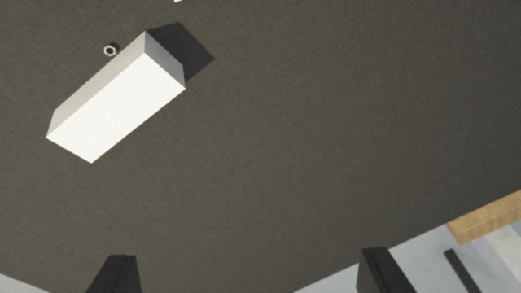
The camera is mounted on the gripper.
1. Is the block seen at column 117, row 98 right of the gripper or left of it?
left
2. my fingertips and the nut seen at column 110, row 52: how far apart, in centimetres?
~30 centimetres
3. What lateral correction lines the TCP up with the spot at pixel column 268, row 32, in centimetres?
right: 2 centimetres
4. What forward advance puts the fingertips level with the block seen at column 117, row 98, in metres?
~0.25 metres
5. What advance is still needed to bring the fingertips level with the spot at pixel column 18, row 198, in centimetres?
~31 centimetres
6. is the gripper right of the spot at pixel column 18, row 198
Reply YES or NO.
YES
